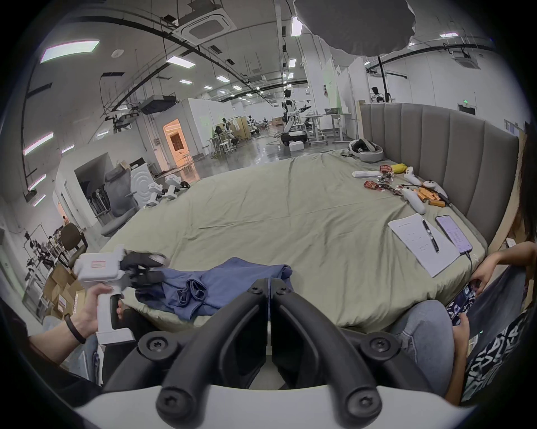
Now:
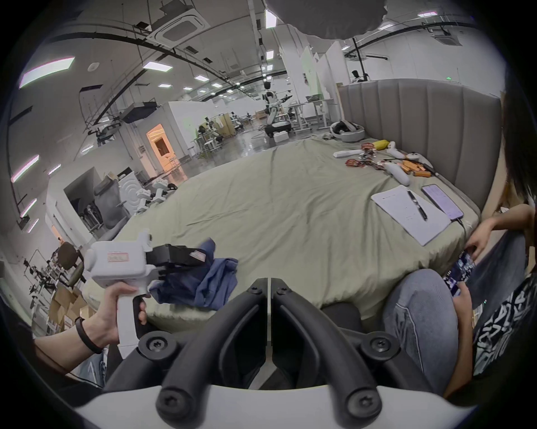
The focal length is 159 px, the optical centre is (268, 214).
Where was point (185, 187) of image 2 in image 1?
[198, 188]
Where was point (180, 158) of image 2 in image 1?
[194, 155]
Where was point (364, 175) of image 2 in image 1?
[382, 199]
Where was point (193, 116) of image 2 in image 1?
[210, 115]
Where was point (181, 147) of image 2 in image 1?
[196, 144]
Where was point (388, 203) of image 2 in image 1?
[404, 231]
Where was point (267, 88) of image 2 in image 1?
[287, 96]
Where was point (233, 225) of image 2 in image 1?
[248, 236]
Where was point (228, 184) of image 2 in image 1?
[244, 191]
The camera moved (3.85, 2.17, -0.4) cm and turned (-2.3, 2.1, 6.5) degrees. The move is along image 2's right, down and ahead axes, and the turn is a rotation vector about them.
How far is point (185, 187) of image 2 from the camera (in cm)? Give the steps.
In image 1: (198, 188)
Lens distortion: too large to triangulate
Depth by eye ≈ 107.3 cm
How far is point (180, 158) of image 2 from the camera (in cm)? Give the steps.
In image 1: (194, 155)
Lens distortion: too large to triangulate
Depth by eye ≈ 622.6 cm
